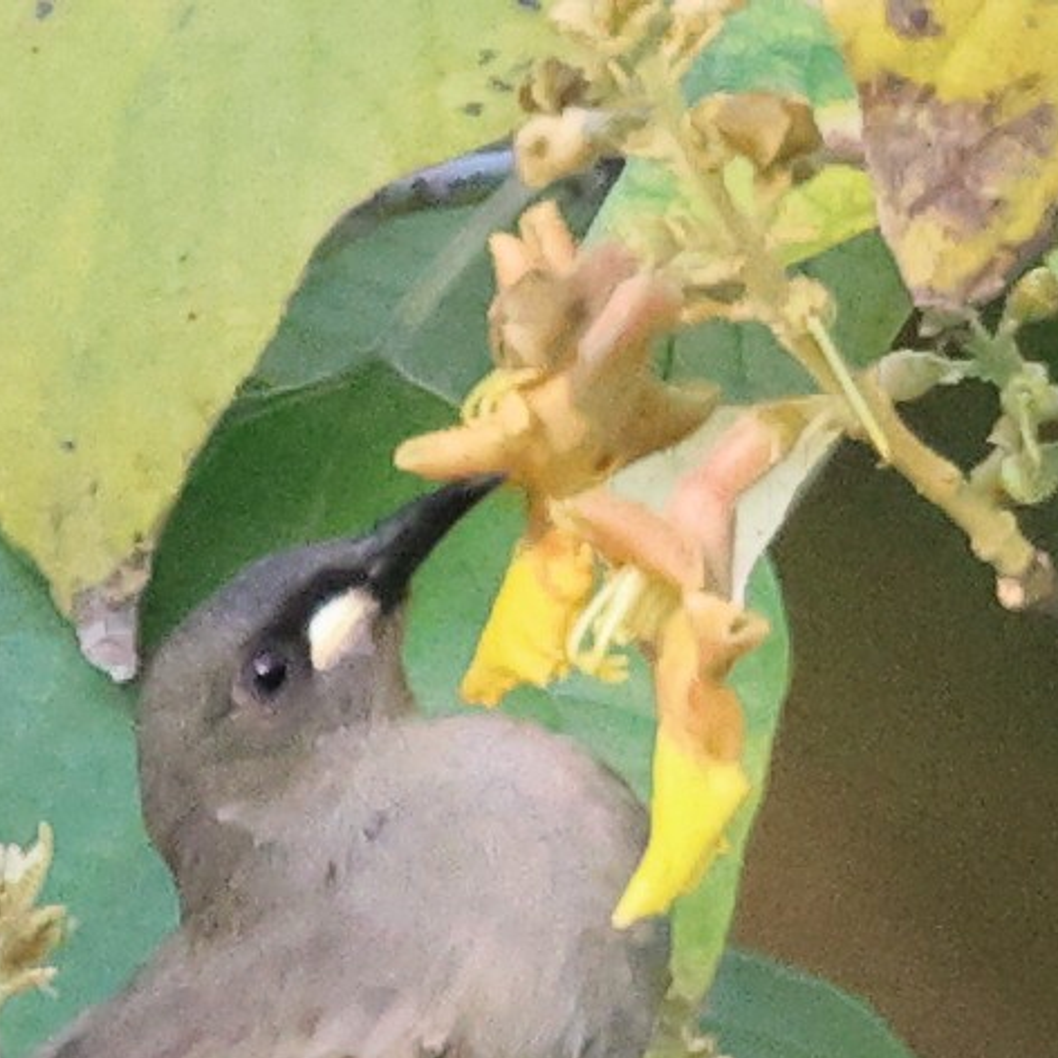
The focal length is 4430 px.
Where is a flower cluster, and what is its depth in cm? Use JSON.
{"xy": [608, 534], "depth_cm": 33.5}
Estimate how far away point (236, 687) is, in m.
0.427
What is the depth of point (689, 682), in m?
0.324
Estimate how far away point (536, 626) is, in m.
0.343
